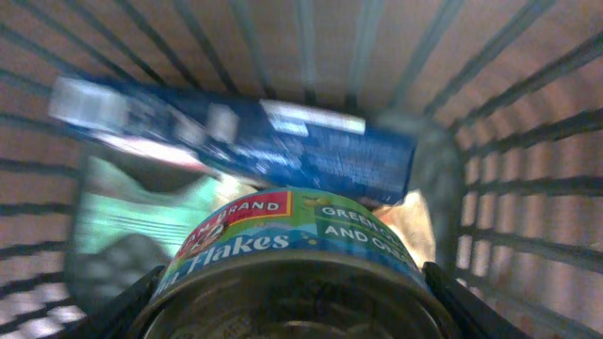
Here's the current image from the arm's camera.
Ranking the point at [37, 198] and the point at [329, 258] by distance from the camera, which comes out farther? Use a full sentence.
In terms of distance to the camera, between the point at [37, 198] and the point at [329, 258] the larger belongs to the point at [37, 198].
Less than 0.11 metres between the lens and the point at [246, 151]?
Nope
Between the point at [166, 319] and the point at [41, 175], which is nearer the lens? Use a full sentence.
Weighing the point at [41, 175] against the point at [166, 319] for camera distance, the nearer is the point at [166, 319].
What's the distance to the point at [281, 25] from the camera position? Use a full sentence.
The point at [281, 25] has a depth from the camera of 0.187 metres.
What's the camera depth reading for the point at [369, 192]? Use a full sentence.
Relative to the camera, the point at [369, 192] sits at a depth of 0.212 metres.
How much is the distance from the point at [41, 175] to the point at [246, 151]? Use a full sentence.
The Euclidean distance from the point at [41, 175] to the point at [246, 151] measures 0.182 metres.
